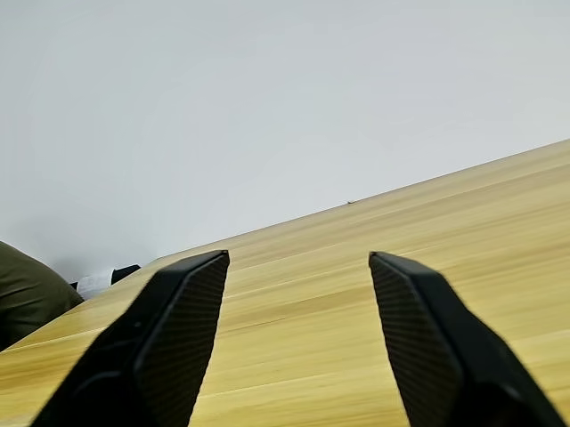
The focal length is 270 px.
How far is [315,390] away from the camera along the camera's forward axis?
213 millimetres

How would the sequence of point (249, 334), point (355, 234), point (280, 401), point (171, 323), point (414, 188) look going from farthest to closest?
point (414, 188) → point (355, 234) → point (249, 334) → point (280, 401) → point (171, 323)

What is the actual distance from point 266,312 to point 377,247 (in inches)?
8.23

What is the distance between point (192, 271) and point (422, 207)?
1.876 ft

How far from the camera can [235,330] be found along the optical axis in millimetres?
333

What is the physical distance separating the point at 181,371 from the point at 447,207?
55.9 cm

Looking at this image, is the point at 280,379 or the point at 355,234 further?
the point at 355,234

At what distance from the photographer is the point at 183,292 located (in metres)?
0.067

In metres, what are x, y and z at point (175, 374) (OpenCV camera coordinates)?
(-0.027, 0.034, 0.063)

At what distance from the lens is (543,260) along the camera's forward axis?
27.2cm

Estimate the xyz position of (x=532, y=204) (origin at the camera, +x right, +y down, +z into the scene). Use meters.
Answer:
(0.371, -0.040, 0.411)

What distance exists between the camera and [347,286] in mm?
353

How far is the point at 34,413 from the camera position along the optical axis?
29.1 centimetres

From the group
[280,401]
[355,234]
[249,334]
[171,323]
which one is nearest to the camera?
[171,323]

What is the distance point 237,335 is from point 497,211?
43.3 centimetres

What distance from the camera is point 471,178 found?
2.137ft

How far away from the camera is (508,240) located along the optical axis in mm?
332

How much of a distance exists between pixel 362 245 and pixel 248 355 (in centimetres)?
27.1

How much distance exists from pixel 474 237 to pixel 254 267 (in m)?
0.365

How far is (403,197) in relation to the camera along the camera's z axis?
669 millimetres

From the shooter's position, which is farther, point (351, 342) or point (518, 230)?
point (518, 230)

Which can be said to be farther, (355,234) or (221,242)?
(221,242)

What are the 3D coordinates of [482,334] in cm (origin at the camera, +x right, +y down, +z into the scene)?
(3.9, 2.1, 5.5)
